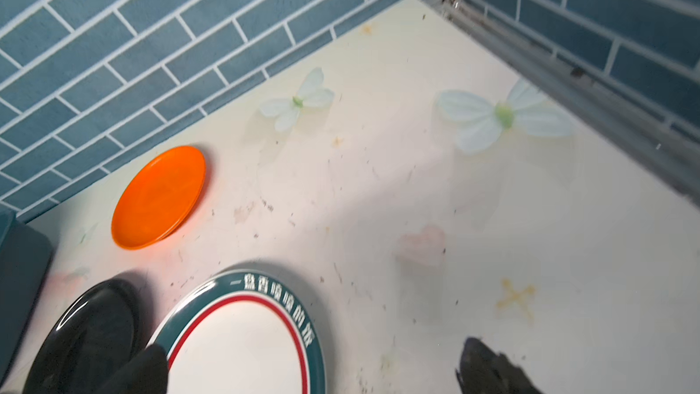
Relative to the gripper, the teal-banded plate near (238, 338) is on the left.
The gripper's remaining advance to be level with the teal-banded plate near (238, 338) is 12 cm.
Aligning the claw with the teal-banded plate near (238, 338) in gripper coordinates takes 6 cm to the left and 14 cm down.
